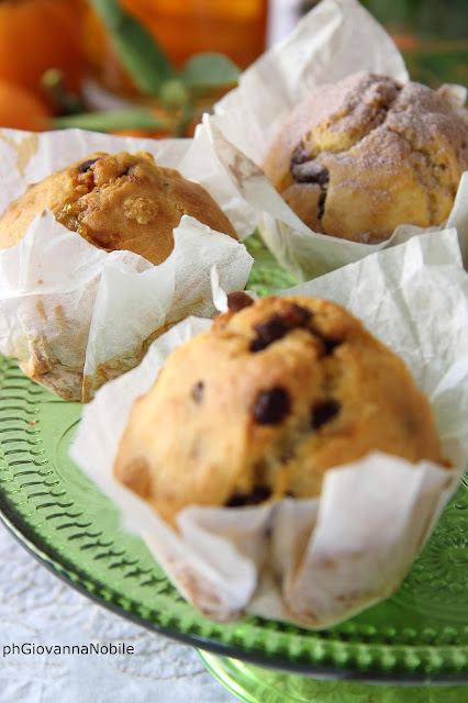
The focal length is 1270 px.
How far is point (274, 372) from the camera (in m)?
0.264
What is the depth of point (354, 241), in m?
0.378
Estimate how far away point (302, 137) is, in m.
0.391
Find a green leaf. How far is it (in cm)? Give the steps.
Location: (114, 121)
Endpoints: (51, 121), (175, 121)
Span in pixels = 175 - 51 = 124 px
Real span ≈ 6.0 cm
Depth = focal length × real span / span in pixels = 1270 × 6.0 / 124 = 61.5 cm
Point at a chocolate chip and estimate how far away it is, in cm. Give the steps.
Location: (279, 326)
Endpoints: (251, 345), (308, 310)
Span in pixels = √((308 - 251)² + (345 - 310)²) = 67 px
Real span ≈ 1.5 cm
Depth = focal length × real span / span in pixels = 1270 × 1.5 / 67 = 28.4 cm
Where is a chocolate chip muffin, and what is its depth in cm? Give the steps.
Location: (269, 410)
Endpoints: (118, 453), (408, 370)
Span in pixels = √((408 - 118)² + (453 - 370)²) = 302 px
Real span ≈ 6.4 cm
Depth = focal length × real span / span in pixels = 1270 × 6.4 / 302 = 26.9 cm
